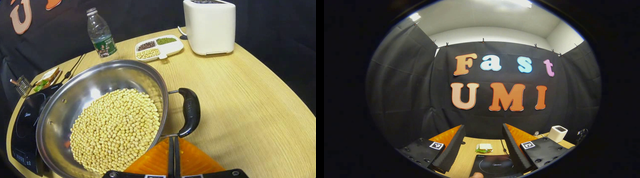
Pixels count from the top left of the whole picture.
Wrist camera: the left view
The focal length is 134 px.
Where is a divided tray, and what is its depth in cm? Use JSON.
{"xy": [159, 47], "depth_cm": 41.5}
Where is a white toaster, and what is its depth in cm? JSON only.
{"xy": [209, 26], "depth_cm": 29.8}
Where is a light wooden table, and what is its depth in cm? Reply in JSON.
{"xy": [255, 111], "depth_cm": 20.1}
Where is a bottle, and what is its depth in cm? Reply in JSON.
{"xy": [99, 33], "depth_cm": 30.3}
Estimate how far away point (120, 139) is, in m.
0.19
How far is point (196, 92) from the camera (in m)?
0.26
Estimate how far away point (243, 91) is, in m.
0.24
